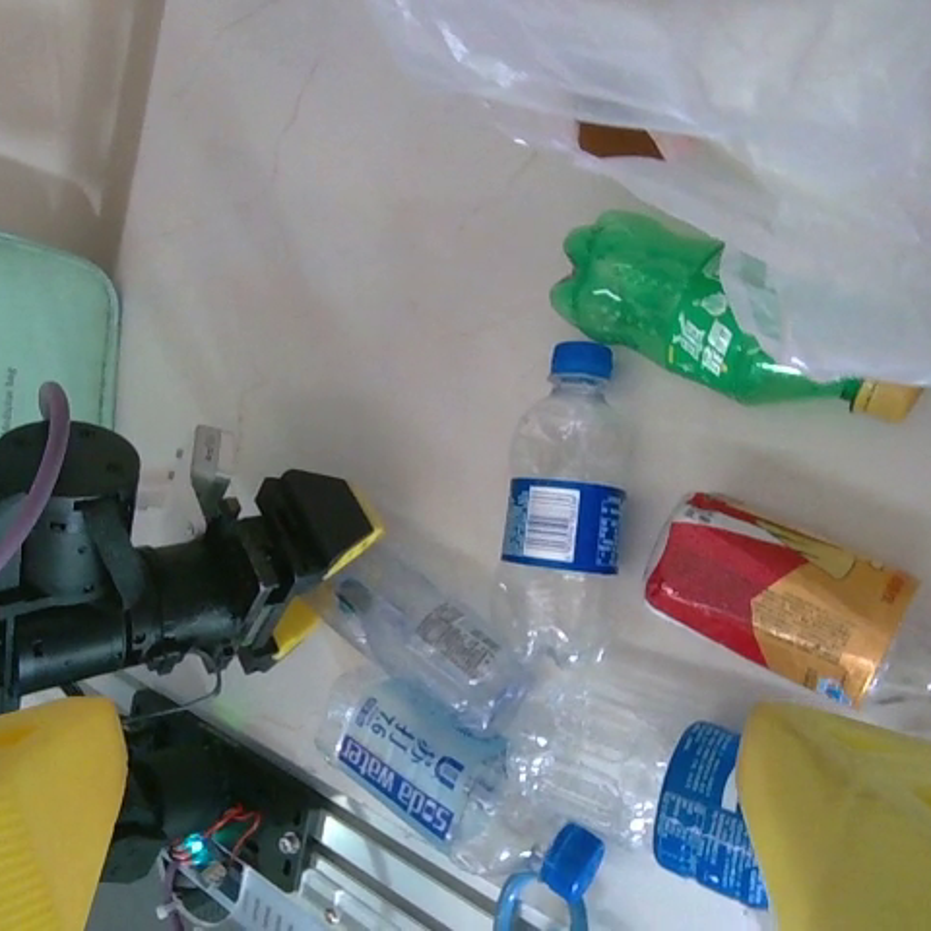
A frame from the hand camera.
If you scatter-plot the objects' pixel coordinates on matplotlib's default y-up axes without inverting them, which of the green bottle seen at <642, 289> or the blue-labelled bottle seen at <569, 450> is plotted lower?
The green bottle.
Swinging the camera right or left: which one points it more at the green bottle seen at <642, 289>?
Right.
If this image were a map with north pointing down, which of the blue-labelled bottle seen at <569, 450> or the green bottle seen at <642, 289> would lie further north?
The blue-labelled bottle.
